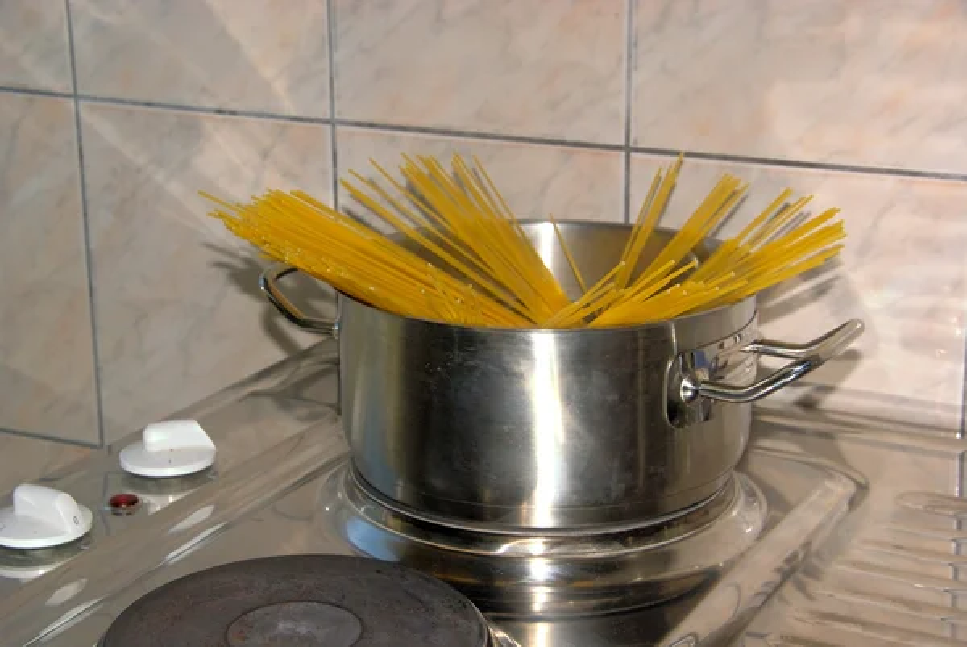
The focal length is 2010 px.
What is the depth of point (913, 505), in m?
1.08
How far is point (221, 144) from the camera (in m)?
1.40
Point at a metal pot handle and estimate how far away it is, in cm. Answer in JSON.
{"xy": [780, 376], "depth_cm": 98.4}
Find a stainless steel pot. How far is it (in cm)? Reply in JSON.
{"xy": [551, 402], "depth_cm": 96.4}
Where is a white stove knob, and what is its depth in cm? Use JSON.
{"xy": [170, 450], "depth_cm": 110.5}
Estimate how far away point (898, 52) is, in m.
1.14
